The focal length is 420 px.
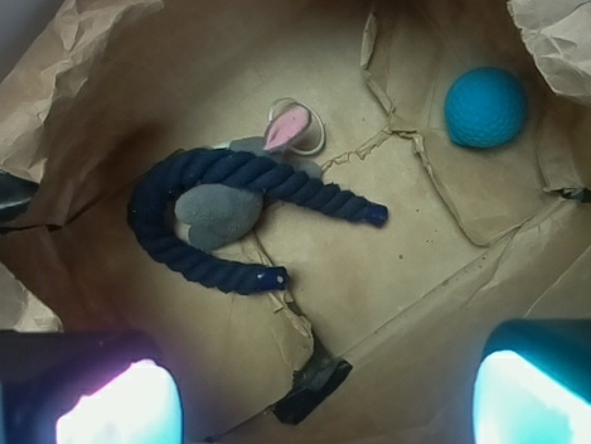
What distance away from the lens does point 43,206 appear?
0.203 metres

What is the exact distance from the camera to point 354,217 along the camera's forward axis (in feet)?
0.723

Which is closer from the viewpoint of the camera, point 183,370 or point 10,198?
point 10,198

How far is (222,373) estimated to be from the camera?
0.778ft

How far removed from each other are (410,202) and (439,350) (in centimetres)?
7.9

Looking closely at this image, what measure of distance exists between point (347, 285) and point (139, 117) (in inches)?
5.78

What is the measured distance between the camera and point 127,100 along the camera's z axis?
21.4 cm

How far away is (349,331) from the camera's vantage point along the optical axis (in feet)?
0.760

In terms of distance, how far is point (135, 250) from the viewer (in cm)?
24.2

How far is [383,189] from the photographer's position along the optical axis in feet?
0.756

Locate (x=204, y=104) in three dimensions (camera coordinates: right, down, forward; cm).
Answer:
(-5.2, -6.7, 23.5)

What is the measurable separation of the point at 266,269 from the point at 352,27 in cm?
14.1

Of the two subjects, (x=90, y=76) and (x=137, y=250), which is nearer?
(x=90, y=76)

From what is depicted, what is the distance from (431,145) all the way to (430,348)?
0.354 ft

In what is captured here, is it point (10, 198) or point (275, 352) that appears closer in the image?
point (10, 198)

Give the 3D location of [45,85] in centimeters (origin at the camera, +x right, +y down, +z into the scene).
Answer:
(-8.6, -4.7, 14.0)

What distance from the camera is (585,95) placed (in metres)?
0.131

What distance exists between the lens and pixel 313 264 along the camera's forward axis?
0.767 feet

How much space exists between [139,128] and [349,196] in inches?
4.81

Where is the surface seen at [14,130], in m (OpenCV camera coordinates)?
(-0.096, -0.031, 0.139)

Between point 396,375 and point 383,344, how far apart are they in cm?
2.0
